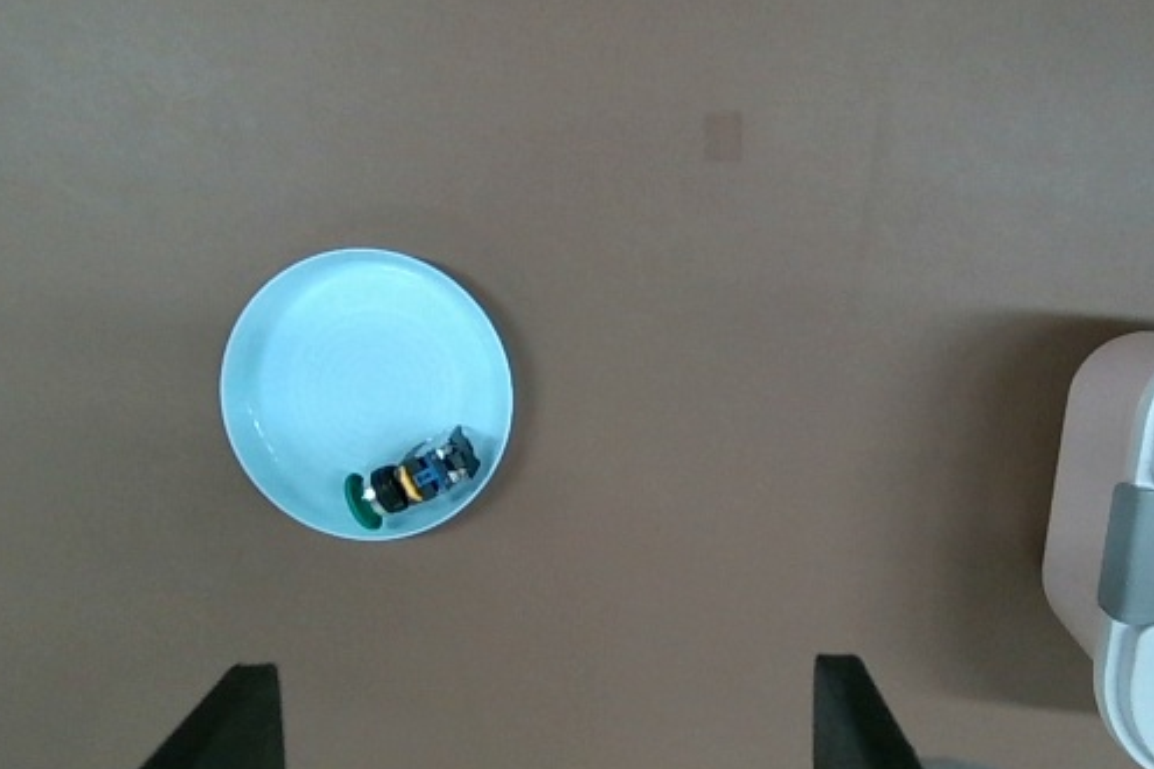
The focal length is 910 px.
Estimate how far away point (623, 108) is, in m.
0.553
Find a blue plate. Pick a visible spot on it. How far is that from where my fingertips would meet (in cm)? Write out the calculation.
Where the fingertips would meet: pixel (554, 677), depth ≈ 16.4 cm
Blue plate: pixel (362, 355), depth ≈ 57.5 cm
Forward = object depth - fingertip depth = 57.5 - 16.4 = 41.1 cm
Right of the fingertips ≈ -14.8 cm
Down from the fingertips ≈ -5.0 cm
Straight-line distance = sqrt(forward^2 + right^2 + down^2) = sqrt(41.1^2 + (-14.8)^2 + (-5.0)^2) = 44.0 cm
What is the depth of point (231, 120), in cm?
56.4
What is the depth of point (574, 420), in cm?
57.7
